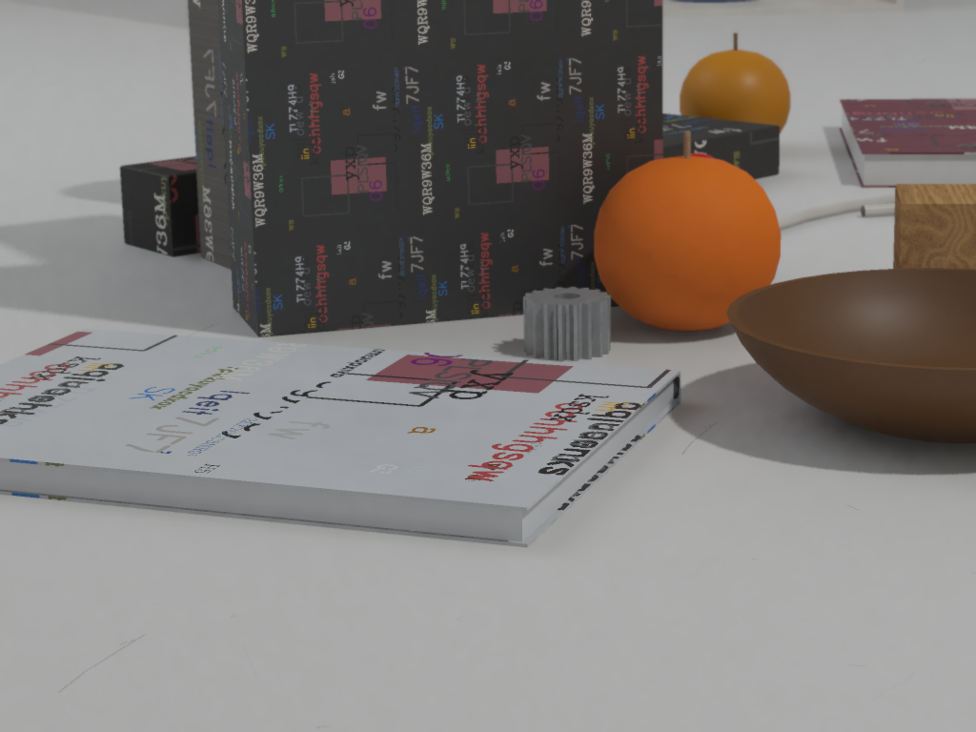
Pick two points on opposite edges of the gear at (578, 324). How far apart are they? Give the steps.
Actual size ≈ 3.2 cm
Edge pixels: (524, 324), (610, 324)
Apparent size = 610 - 524 = 86 px
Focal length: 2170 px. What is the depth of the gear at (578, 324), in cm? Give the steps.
Distance from the camera = focal length * actual size / apparent size = 2170 * 3.2 / 86 = 80.7 cm
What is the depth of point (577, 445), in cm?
65.3
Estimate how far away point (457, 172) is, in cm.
85.5
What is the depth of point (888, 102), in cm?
134.5
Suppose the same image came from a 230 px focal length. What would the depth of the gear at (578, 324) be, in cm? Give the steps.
Distance from the camera = focal length * actual size / apparent size = 230 * 3.2 / 86 = 8.6 cm
